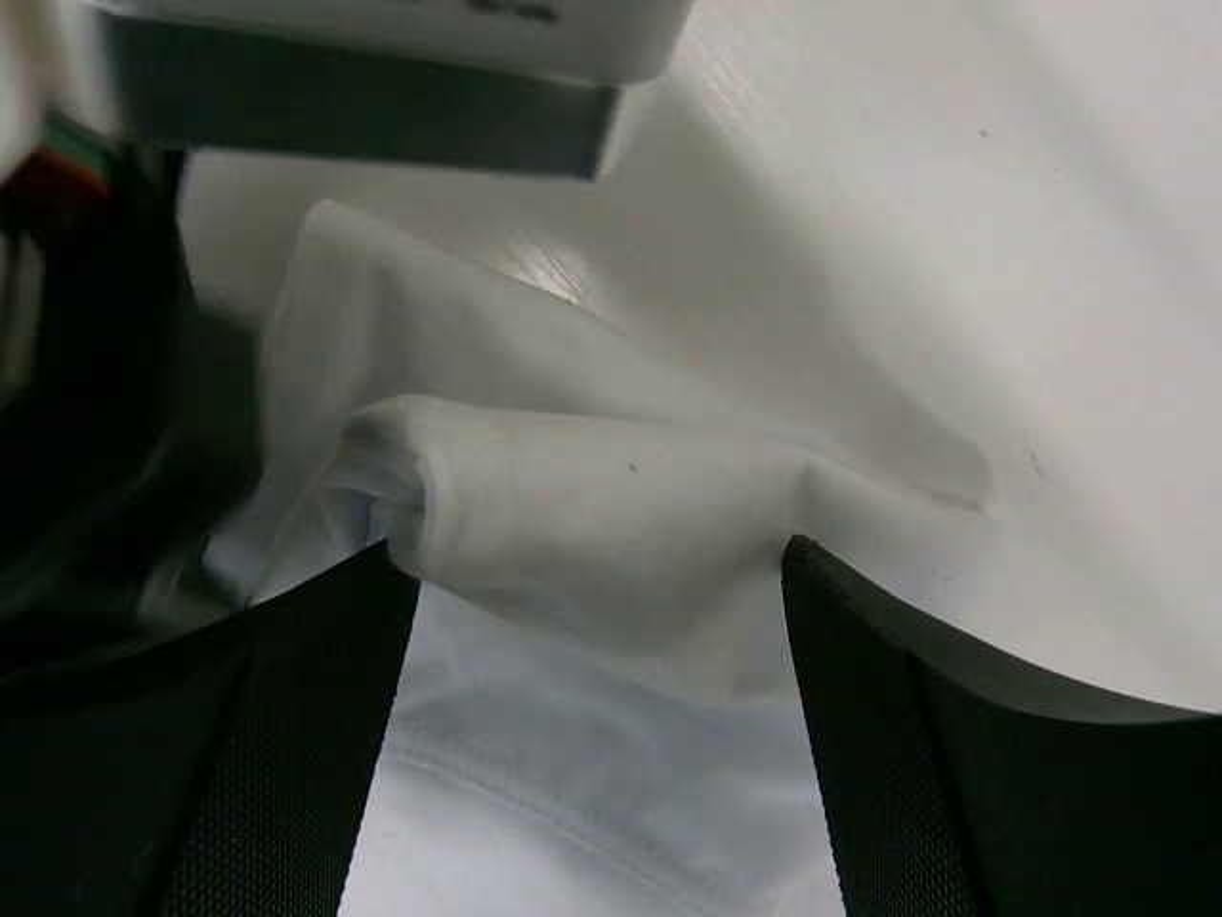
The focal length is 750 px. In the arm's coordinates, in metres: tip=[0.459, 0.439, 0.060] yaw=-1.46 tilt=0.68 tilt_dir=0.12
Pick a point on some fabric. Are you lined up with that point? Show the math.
Fabric: pixel (592, 514)
Spot straight below the gripper: (598, 549)
Gap right in the image ≈ 0.000 m
Gap up in the image ≈ 0.011 m
Image right, in the arm's axes = (cos(yaw), sin(yaw)) = (cos(-1.46), sin(-1.46)) = (0.111, -0.994)
Image up, in the arm's axes = (-sin(yaw), cos(yaw)) = (0.994, 0.111)
Move = gap right × image right + gap up × image up = 0.000 × (0.111, -0.994) + 0.011 × (0.994, 0.111) = (0.011, 0.001) m
Target = tip + move = (0.459, 0.439) + (0.011, 0.001) = (0.470, 0.440) m
Distance to move = √(0.011² + 0.001²) = 0.011 m
Lined up (within 0.02 m)? 0.011 < 0.02, so yes
